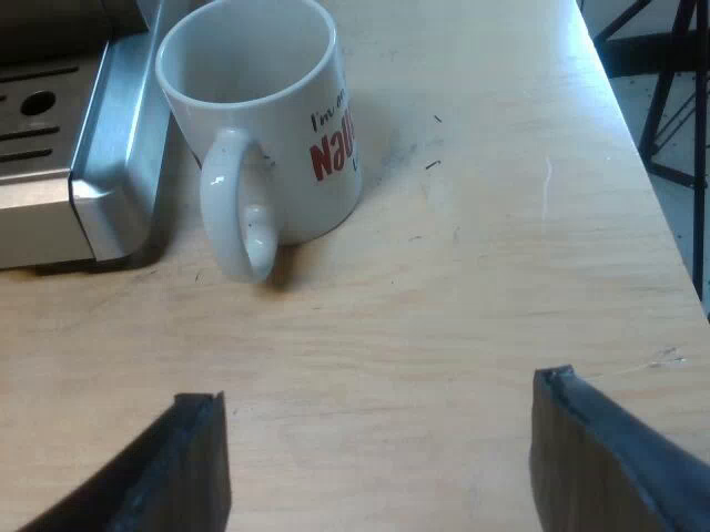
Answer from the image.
range to the surface at (67, 313):
13.7 inches
real distance the surface at (563, 121) to the surface at (67, 313):
11.3 inches
the surface at (415, 394) → the surface at (328, 285) length:
2.9 inches
measured distance the surface at (358, 299) to the surface at (20, 386):
6.5 inches
depth of the surface at (20, 386):
12.8 inches
camera proximity the surface at (315, 74) vs the surface at (328, 285):
the surface at (315, 74)
the surface at (563, 121) distance from lens:
15.3 inches
